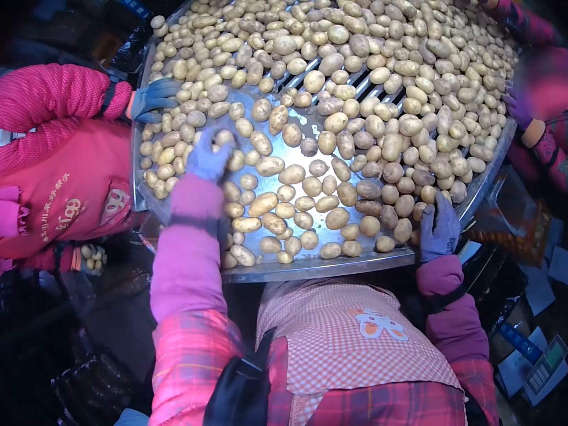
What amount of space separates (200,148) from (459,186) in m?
0.525

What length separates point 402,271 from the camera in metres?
0.697

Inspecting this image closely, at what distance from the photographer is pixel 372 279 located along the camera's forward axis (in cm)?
64.8

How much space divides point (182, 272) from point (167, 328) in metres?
0.082

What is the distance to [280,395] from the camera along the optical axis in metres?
0.132

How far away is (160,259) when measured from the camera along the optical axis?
271mm

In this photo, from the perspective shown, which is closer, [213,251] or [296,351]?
[296,351]

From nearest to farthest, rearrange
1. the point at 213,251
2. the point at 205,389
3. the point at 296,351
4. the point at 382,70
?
the point at 205,389 < the point at 296,351 < the point at 213,251 < the point at 382,70

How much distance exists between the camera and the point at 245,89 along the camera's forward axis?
0.443 meters

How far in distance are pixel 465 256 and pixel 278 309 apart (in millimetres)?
857

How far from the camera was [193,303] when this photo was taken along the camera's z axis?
0.248m

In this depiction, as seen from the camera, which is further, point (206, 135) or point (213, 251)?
point (206, 135)

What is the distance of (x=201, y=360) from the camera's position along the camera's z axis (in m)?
0.173

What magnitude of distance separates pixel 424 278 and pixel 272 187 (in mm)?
358

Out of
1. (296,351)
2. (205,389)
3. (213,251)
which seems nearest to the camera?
(205,389)

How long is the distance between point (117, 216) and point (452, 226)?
91.1 cm

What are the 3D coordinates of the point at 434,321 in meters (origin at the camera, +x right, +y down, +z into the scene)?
(0.264, 0.187, 0.280)

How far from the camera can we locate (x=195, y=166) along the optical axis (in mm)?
350

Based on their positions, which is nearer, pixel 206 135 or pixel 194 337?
pixel 194 337

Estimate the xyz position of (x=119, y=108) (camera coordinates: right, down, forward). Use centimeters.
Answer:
(-40.4, -26.3, 37.6)

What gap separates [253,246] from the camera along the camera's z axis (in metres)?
0.485

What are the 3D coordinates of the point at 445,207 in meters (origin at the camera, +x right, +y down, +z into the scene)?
(0.294, -0.014, 0.319)

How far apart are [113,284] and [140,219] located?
164.7cm
